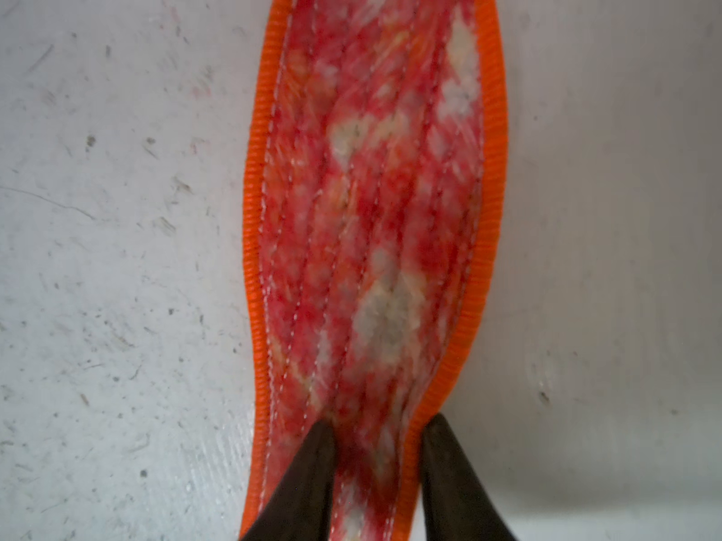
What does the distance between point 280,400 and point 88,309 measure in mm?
78

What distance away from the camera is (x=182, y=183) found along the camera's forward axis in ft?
0.331

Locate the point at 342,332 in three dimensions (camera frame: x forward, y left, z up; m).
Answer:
(0.086, 0.005, -0.016)

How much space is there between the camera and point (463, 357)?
0.080 metres

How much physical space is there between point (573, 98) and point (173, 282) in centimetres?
13.4

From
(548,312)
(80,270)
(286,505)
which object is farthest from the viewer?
(80,270)

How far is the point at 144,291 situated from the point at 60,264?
1.31 inches

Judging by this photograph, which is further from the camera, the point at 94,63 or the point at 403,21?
the point at 94,63

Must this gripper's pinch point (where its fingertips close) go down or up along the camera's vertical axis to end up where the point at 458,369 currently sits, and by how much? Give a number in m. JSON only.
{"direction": "up", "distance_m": 0.025}

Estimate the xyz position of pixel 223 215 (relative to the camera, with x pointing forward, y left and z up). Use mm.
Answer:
(100, 44, 17)

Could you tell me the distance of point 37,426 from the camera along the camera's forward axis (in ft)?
0.391

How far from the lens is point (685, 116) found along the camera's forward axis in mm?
77

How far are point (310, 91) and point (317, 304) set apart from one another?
0.178 feet

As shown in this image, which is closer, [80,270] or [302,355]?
[302,355]

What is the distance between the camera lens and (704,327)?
0.268 feet

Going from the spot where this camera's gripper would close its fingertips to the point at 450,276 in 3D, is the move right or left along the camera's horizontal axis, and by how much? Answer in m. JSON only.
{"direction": "right", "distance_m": 0.020}

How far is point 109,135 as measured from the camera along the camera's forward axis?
10.3 cm

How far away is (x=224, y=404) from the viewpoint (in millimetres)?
107

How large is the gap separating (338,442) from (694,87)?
0.435 ft

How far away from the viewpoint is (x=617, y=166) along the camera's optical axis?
0.081 m

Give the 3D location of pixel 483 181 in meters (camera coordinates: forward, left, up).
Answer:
(0.076, -0.032, 0.021)

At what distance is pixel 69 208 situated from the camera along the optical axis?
4.25 inches

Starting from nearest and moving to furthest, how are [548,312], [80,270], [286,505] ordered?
1. [286,505]
2. [548,312]
3. [80,270]

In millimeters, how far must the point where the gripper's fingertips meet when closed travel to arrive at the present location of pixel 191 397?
65

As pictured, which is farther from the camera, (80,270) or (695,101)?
(80,270)

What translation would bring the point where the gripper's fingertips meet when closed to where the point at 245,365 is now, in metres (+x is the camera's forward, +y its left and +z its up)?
(0.008, 0.043, 0.019)

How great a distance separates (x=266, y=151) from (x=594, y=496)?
137 millimetres
